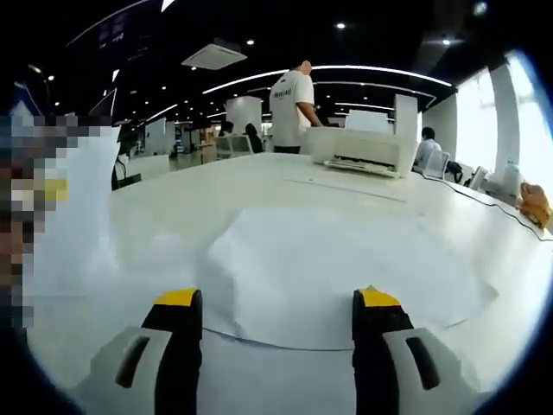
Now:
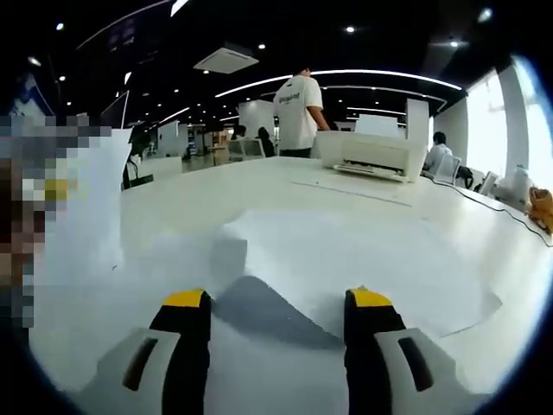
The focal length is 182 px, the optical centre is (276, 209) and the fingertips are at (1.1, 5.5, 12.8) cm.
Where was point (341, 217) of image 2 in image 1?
[339, 213]
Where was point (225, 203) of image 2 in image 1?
[221, 202]
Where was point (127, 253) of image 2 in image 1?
[119, 256]
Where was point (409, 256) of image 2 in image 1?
[406, 250]
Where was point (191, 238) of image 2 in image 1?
[185, 239]
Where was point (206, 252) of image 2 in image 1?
[200, 253]
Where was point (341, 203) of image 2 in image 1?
[337, 199]
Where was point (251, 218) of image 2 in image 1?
[247, 217]
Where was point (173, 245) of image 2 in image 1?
[166, 247]
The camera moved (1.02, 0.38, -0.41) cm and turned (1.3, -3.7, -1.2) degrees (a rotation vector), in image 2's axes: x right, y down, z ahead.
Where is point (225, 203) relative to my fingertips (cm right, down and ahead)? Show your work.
Match in image 1: (221, 202)
Lens distortion: small
Corrected for the turn = (221, 202) rotated by (-1.3, 3.7, 1.2) degrees = (234, 205)
Disparity in x = 234 - 225 = 9 px, too small to triangulate
Depth by eye: about 30.8 cm
Right of the camera: about -9.0 cm
Down from the camera: about -1.1 cm
Offset = (right, down, depth) - fingertips = (-9.0, -1.1, 30.8) - (1.1, 5.5, 12.8) = (-10.1, -6.6, 18.0) cm
Would the fingertips close on that exact spot? no
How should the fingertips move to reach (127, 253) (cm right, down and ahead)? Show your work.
Match in image 1: (119, 256)
Lens distortion: too large to triangulate
Depth by eye: about 15.4 cm
Right of the camera: about -17.3 cm
Down from the camera: about 5.1 cm
Offset = (right, down, depth) - fingertips = (-17.3, 5.1, 15.4) - (1.1, 5.5, 12.8) = (-18.4, -0.4, 2.6) cm
Would the fingertips close on that exact spot? no
